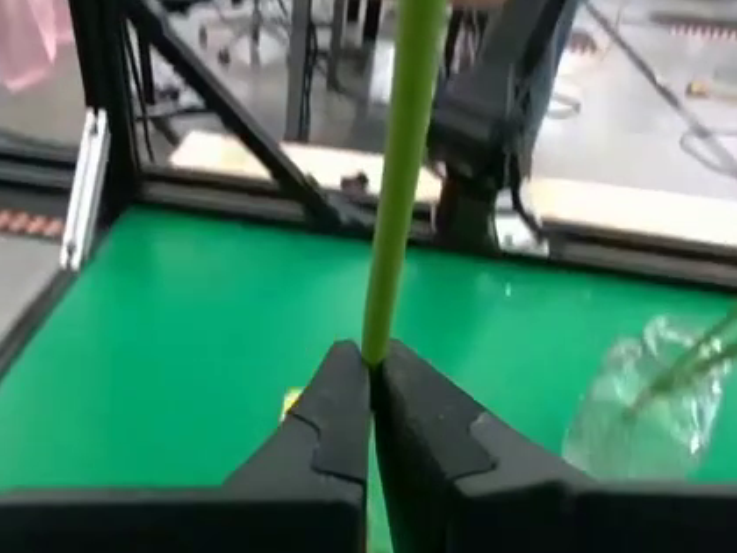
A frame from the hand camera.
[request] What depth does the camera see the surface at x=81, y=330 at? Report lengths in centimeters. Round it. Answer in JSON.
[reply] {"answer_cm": 45}
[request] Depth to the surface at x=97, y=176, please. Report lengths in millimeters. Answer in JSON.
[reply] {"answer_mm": 529}
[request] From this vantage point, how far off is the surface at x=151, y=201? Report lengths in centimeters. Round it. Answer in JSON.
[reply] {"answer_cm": 59}
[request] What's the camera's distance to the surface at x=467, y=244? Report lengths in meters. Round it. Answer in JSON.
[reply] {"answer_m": 0.60}
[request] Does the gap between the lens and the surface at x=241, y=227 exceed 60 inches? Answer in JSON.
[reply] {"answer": false}
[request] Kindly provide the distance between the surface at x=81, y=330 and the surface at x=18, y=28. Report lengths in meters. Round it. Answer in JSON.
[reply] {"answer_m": 3.34}
